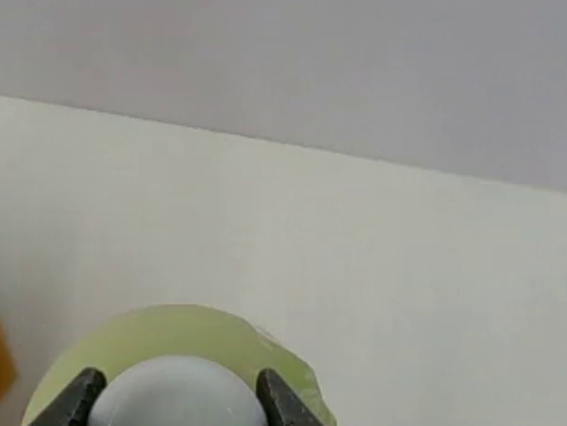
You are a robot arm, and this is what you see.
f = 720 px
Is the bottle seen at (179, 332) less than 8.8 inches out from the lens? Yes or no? Yes.
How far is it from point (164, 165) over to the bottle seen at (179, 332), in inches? About 20.7 inches apart.
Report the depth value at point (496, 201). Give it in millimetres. Depth: 705 millimetres.
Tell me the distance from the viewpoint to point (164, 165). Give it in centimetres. About 67.6 centimetres.
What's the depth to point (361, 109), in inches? Roughly 25.7 inches from the viewpoint.
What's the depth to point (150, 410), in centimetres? Close to 11.2 centimetres.
